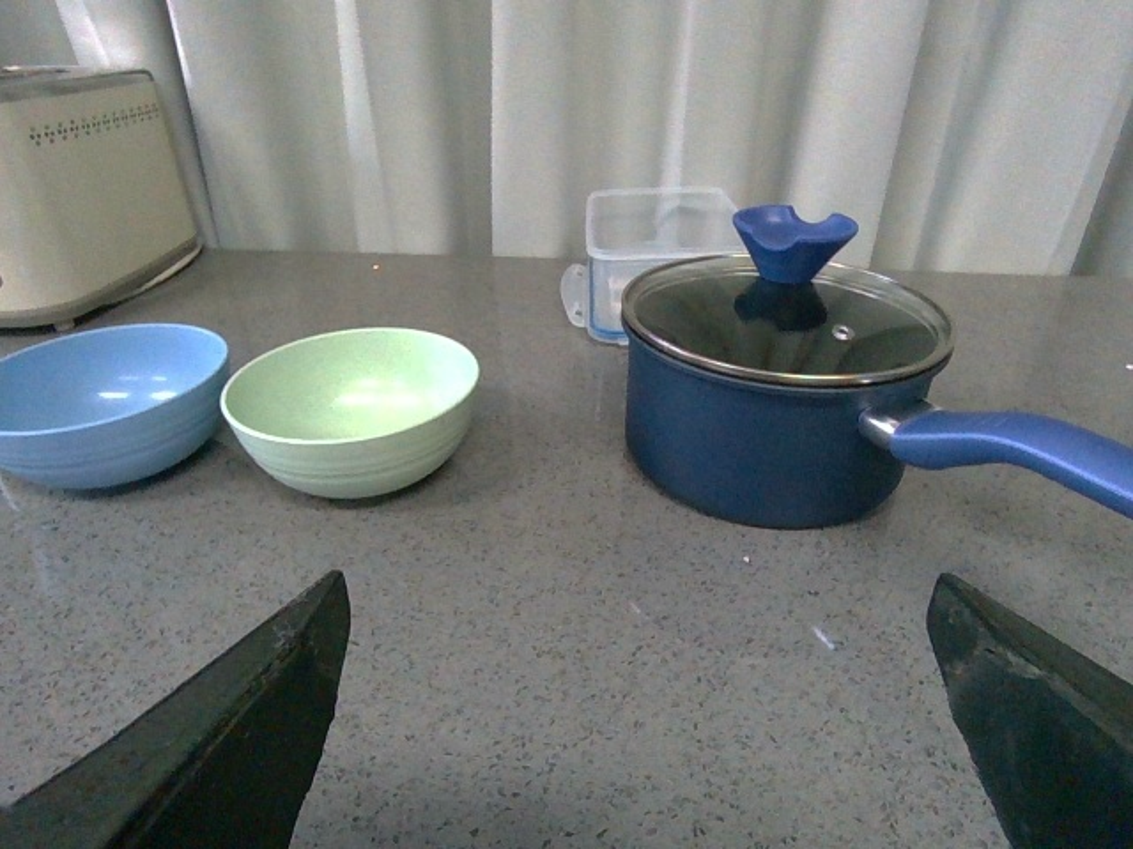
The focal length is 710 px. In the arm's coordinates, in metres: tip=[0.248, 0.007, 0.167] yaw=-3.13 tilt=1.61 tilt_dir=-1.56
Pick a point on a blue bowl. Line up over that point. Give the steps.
Blue bowl: at (151, 414)
Going straight down, the gripper lands: below the image
Error right in the image ≈ -0.222 m
Error up in the image ≈ 0.242 m
Image right, in the arm's axes = (cos(yaw), sin(yaw)) = (cos(-3.13), sin(-3.13)) = (-1.000, -0.012)
Image up, in the arm's axes = (-sin(yaw), cos(yaw)) = (0.012, -1.000)
Move = error right × image right + error up × image up = -0.222 × (-1.000, -0.012) + 0.242 × (0.012, -1.000) = (0.225, -0.239) m
Target = tip + move = (0.248, 0.007) + (0.225, -0.239) = (0.473, -0.232) m
Length of the move = √(0.225² + (-0.239)²) = 0.328 m
Lined up already (within 0.02 m)? 0.328 ≥ 0.02, so no
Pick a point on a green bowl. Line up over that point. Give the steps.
Green bowl: at (347, 414)
Going straight down, the gripper lands: below the image
Error right in the image ≈ -0.147 m
Error up in the image ≈ 0.311 m
Image right, in the arm's axes = (cos(yaw), sin(yaw)) = (cos(-3.13), sin(-3.13)) = (-1.000, -0.012)
Image up, in the arm's axes = (-sin(yaw), cos(yaw)) = (0.012, -1.000)
Move = error right × image right + error up × image up = -0.147 × (-1.000, -0.012) + 0.311 × (0.012, -1.000) = (0.151, -0.309) m
Target = tip + move = (0.248, 0.007) + (0.151, -0.309) = (0.399, -0.302) m
Length of the move = √(0.151² + (-0.309)²) = 0.344 m
Lined up already (within 0.02 m)? 0.344 ≥ 0.02, so no
